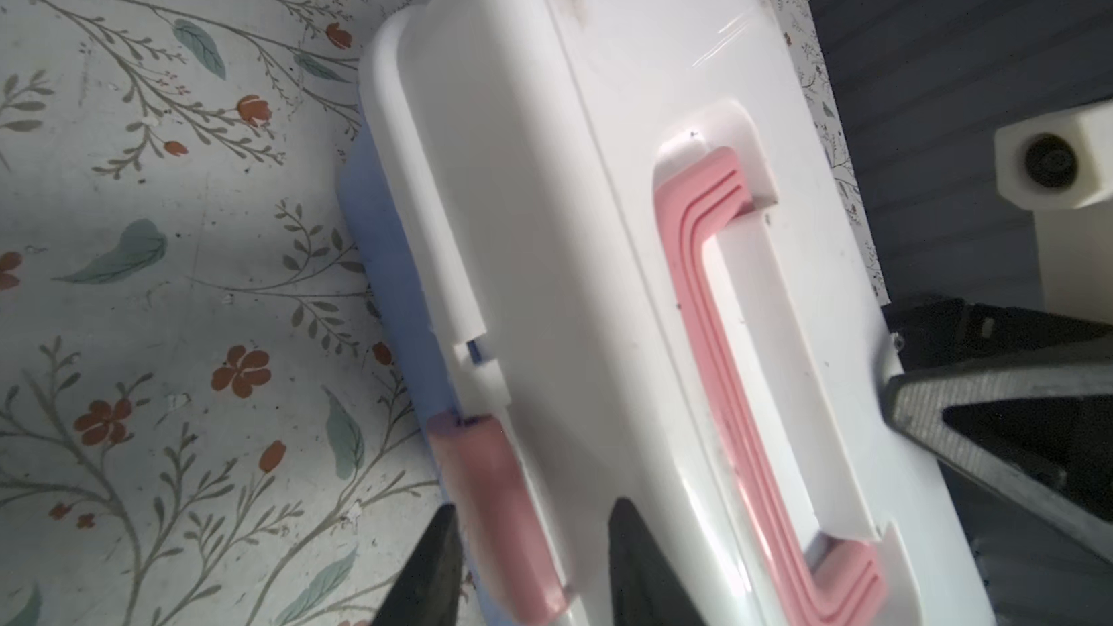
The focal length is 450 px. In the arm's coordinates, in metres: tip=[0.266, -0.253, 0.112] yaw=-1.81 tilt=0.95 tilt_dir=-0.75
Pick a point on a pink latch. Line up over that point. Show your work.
Pink latch: pixel (830, 602)
Where the gripper would land: (482, 517)
Offset right in the image ≈ 0.081 m
Offset up in the image ≈ -0.021 m
Image right, in the arm's axes = (cos(yaw), sin(yaw)) = (cos(-1.81), sin(-1.81)) = (-0.237, -0.972)
Image up, in the arm's axes = (-sin(yaw), cos(yaw)) = (0.972, -0.237)
Move = offset right × image right + offset up × image up = 0.081 × (-0.237, -0.972) + (-0.021) × (0.972, -0.237) = (-0.040, -0.074) m
Goal = tip + move = (0.266, -0.253) + (-0.040, -0.074) = (0.226, -0.327) m
Distance to move = √((-0.040)² + (-0.074)²) = 0.084 m
Lined up already (within 0.02 m)? 0.084 ≥ 0.02, so no
